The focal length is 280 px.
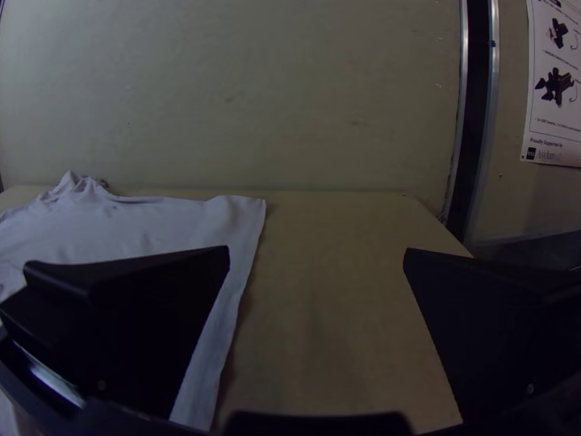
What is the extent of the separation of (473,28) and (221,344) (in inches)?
28.33

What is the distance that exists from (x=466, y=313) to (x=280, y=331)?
0.665 ft

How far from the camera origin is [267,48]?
0.464m

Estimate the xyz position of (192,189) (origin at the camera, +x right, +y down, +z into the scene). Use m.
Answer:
(-0.218, -0.059, 0.587)

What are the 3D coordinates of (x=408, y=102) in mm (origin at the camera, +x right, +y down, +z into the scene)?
(241, -234, 495)

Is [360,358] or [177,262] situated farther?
[360,358]

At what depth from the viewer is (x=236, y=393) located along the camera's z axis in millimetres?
180

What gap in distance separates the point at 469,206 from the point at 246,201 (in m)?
0.527

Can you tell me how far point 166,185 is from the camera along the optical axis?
58.6 cm

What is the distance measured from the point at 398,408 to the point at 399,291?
146mm

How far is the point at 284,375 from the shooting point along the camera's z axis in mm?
198

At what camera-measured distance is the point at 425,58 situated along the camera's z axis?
45.3 centimetres

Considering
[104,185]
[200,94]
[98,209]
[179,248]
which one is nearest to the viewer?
[179,248]

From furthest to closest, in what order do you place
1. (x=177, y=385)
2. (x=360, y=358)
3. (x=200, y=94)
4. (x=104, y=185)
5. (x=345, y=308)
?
1. (x=104, y=185)
2. (x=200, y=94)
3. (x=345, y=308)
4. (x=360, y=358)
5. (x=177, y=385)

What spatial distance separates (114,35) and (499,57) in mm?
895

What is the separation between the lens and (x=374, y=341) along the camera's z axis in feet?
0.742

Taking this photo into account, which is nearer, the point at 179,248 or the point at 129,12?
the point at 179,248

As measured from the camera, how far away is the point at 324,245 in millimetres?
377

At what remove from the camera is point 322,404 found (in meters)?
0.172

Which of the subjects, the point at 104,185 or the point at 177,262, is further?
the point at 104,185

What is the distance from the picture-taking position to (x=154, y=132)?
0.537 metres

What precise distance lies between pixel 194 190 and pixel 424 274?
1.781 ft

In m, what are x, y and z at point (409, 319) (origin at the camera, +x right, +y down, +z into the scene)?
(0.115, 0.104, 0.245)
